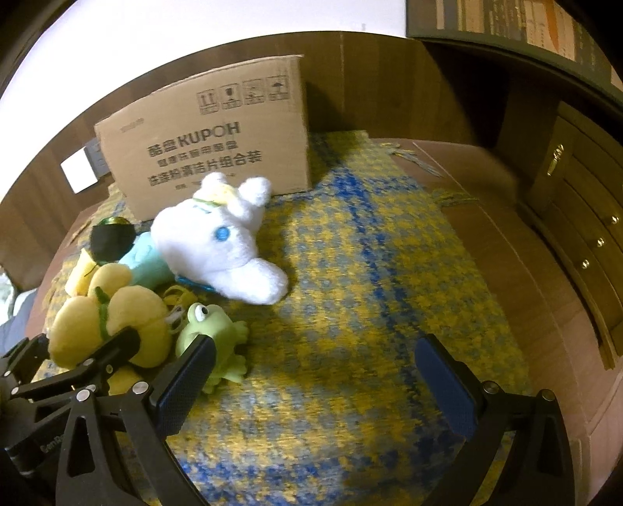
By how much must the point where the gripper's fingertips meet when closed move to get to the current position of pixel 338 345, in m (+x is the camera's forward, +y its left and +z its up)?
(0.020, -0.014, -0.014)

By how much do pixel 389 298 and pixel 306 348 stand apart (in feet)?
0.229

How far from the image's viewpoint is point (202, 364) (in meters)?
0.088

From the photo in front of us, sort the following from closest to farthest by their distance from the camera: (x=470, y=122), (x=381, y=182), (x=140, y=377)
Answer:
(x=140, y=377), (x=381, y=182), (x=470, y=122)

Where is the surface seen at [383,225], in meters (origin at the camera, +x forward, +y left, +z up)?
(0.217, -0.064, 0.040)

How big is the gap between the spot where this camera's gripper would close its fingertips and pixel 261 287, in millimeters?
50

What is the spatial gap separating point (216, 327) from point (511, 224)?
13.66 inches

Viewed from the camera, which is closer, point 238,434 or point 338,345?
point 238,434

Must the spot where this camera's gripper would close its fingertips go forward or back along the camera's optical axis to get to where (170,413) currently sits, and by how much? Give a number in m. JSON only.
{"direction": "back", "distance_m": 0.070}

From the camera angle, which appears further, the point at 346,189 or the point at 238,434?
the point at 346,189

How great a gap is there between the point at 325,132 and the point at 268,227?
0.254 metres

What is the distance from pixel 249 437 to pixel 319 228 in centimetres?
17.8

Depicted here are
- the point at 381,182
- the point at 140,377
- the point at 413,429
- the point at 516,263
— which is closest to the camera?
the point at 413,429

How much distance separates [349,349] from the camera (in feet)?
0.484

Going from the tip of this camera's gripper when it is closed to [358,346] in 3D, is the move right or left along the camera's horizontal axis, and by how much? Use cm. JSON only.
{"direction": "right", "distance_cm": 2.6}

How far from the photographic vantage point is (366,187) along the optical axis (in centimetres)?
25.9

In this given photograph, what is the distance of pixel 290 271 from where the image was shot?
19.0cm

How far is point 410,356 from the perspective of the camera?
14.1cm

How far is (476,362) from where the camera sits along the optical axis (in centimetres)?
13.0

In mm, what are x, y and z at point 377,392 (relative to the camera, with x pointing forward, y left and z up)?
(128, -38, -75)

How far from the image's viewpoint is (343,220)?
0.734 feet

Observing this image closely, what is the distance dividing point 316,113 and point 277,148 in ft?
0.664

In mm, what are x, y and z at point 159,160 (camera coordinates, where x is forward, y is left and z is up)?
(195, 162, 112)

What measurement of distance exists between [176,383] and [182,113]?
0.220 m

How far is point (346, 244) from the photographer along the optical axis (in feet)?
0.675

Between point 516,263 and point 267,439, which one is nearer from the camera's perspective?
point 267,439

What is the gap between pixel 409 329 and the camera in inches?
6.02
